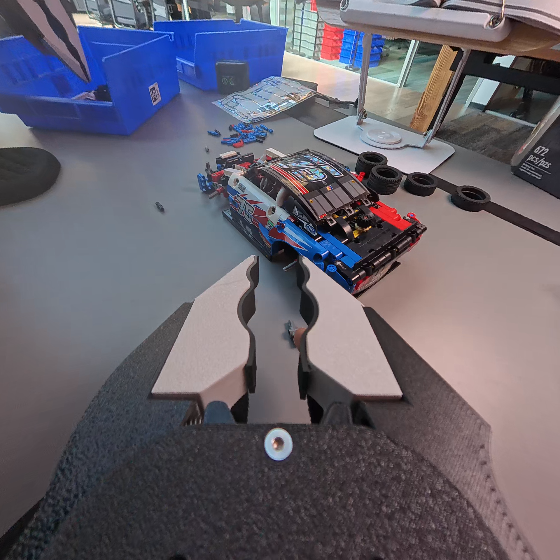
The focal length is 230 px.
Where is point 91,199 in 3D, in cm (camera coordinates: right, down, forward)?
(-23.9, -10.2, 29.9)

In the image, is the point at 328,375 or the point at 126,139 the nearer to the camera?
the point at 328,375

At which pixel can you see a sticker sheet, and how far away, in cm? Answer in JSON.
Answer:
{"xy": [266, 96], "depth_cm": 52.9}

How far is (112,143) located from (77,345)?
1.236 ft

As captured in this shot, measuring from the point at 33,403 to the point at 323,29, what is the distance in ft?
19.511

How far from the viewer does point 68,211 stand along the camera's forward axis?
28.2cm

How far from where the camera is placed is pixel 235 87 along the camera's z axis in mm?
569

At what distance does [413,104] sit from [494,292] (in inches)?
140.77

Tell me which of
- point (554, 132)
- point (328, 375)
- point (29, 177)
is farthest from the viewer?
point (554, 132)

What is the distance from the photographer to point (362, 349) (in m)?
0.076

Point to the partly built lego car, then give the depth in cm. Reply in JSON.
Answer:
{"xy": [309, 212], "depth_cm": 19.9}

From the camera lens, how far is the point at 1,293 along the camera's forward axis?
20.8cm

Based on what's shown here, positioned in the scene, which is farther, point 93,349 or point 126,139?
point 126,139

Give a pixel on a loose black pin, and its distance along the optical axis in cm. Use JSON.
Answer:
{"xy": [159, 206], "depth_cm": 28.8}

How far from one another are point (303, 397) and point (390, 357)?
4.15 inches

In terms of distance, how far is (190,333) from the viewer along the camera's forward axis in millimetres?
81

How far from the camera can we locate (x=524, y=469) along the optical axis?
145 mm

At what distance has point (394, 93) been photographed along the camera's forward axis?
3.042m

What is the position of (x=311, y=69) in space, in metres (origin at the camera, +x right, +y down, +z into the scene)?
(0.496, -3.269, 3.650)

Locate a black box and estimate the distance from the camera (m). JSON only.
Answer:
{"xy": [542, 160], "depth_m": 0.347}

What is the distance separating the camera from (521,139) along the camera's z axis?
228.3 centimetres
